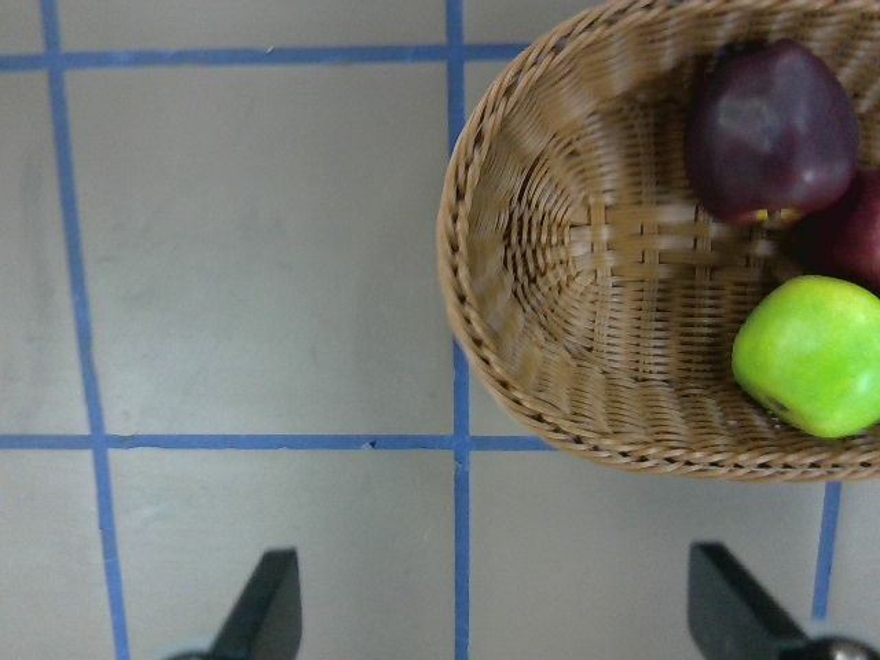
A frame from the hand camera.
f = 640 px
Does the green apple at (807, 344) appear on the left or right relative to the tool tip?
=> Right, no doubt.
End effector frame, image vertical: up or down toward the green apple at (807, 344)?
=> Head up to aim at the green apple at (807, 344).
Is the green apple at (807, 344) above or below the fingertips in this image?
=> The green apple at (807, 344) appears above the fingertips in the image.
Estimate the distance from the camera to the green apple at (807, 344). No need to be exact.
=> About 32cm from the camera.
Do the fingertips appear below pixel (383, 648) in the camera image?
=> No.
